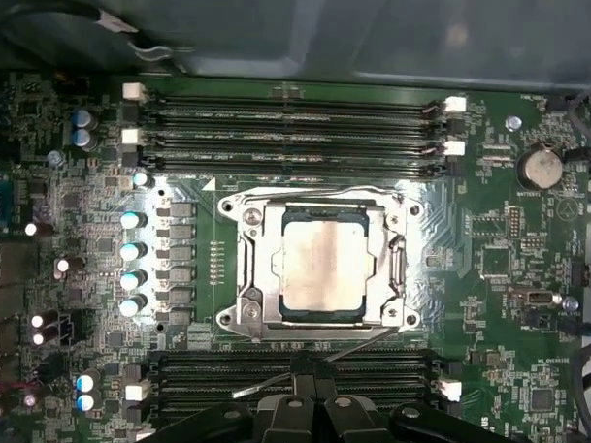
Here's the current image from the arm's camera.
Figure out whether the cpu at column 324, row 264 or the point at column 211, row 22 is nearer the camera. The point at column 211, row 22 is closest.
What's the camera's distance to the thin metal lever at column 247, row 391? Close to 7.3 inches.
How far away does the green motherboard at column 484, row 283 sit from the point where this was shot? It's 8.1 inches away.
